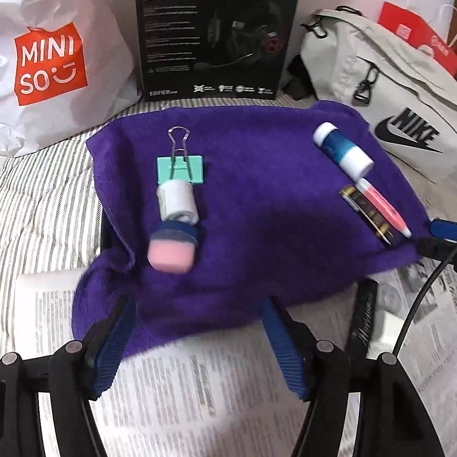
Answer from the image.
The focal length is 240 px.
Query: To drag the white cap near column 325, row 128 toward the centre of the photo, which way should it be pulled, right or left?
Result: Left
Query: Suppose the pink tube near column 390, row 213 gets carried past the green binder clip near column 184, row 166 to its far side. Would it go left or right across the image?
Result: Left
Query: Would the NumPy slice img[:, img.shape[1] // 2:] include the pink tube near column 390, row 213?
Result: Yes
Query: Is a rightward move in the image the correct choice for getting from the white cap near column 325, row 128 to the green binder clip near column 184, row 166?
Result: No
